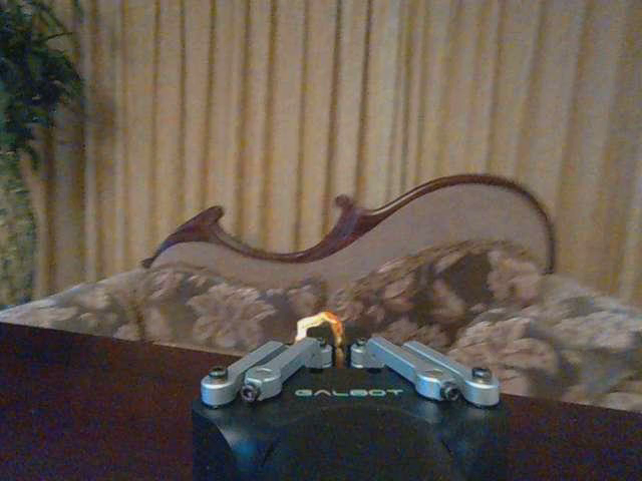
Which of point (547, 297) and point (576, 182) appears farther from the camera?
point (576, 182)

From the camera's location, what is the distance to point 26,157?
7.458ft

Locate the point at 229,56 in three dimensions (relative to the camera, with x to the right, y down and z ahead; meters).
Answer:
(-0.472, -1.006, 2.102)

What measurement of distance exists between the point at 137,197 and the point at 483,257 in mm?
1949

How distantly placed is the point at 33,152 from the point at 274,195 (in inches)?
46.05

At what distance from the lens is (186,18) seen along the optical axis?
2.12 metres

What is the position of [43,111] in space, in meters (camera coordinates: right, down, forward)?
(-1.276, -0.615, 1.815)

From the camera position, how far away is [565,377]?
2.441ft

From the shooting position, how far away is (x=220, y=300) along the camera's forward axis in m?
1.43

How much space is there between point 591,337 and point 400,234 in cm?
72.1

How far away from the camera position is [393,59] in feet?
6.26

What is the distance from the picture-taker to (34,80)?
1660 millimetres

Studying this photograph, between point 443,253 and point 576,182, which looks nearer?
point 443,253

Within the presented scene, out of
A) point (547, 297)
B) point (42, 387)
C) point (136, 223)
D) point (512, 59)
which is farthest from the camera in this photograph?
point (136, 223)

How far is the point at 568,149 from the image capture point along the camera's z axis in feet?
6.13

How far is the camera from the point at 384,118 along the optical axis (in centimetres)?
195.0

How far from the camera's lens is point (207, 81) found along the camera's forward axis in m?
2.15

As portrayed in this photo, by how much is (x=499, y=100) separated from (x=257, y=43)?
1.27m

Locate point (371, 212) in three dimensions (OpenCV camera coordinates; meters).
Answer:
(0.222, -0.122, 1.595)

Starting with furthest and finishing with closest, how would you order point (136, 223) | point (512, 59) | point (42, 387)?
point (136, 223) → point (512, 59) → point (42, 387)

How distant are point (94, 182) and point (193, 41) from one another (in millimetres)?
1007

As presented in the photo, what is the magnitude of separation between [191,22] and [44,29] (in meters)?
0.69

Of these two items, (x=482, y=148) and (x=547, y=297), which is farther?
(x=482, y=148)
